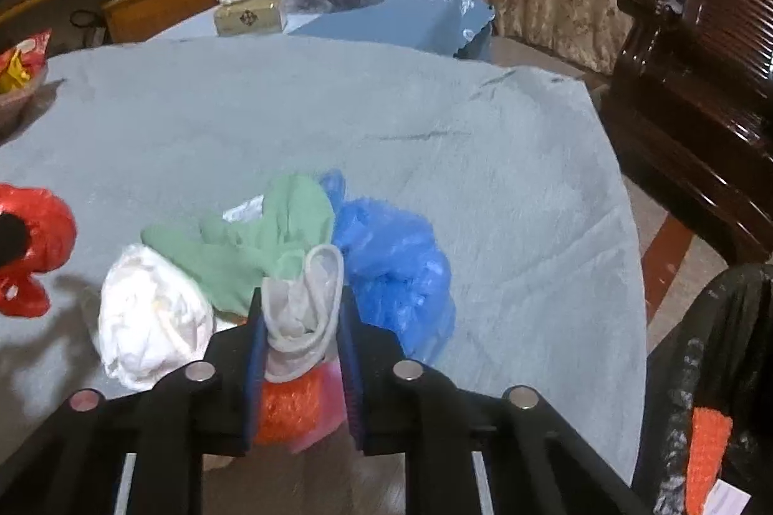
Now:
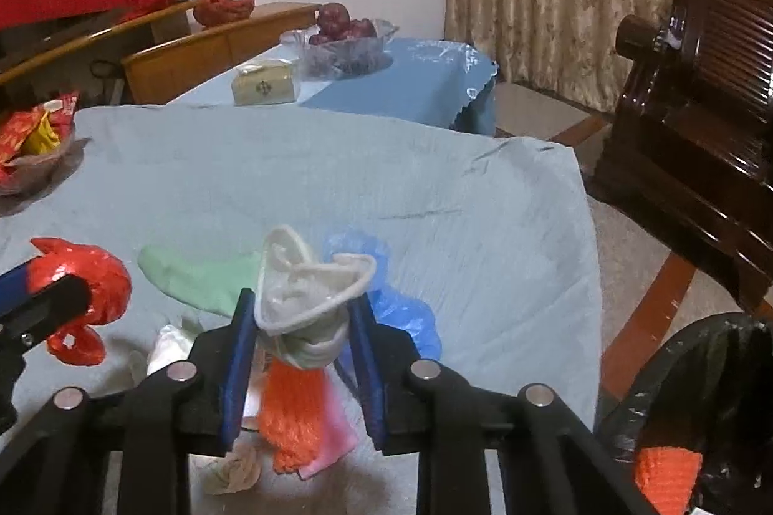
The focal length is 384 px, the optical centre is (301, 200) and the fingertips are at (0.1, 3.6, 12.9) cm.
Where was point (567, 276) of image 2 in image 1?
[595, 208]
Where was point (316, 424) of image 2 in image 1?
[306, 400]
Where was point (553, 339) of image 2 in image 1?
[585, 277]
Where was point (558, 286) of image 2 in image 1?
[585, 219]
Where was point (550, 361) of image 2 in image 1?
[584, 302]
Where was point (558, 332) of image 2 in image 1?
[591, 269]
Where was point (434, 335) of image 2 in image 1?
[447, 272]
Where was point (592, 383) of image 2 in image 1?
[638, 326]
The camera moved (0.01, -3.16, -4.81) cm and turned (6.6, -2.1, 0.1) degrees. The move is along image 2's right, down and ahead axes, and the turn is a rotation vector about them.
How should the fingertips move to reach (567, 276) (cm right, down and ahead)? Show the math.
In image 1: (595, 208)
Lens distortion: too large to triangulate
Depth by eye ≈ 25.4 cm
Right of the camera ≈ 21.7 cm
Down from the camera ≈ 6.2 cm
From the fingertips = (right, down, depth) - fingertips = (21.7, 6.2, 25.4) - (0.1, 3.6, 12.9) = (21.6, 2.6, 12.5) cm
Is that point where the fingertips would close? no
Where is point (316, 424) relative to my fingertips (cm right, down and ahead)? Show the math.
In image 1: (306, 400)
Lens distortion: too large to triangulate
Depth by eye ≈ 18.3 cm
Right of the camera ≈ 0.8 cm
Down from the camera ≈ 12.2 cm
From the fingertips = (right, down, depth) - fingertips = (0.8, 12.2, 18.3) - (0.1, 3.6, 12.9) = (0.7, 8.6, 5.4) cm
Is that point where the fingertips would close? no
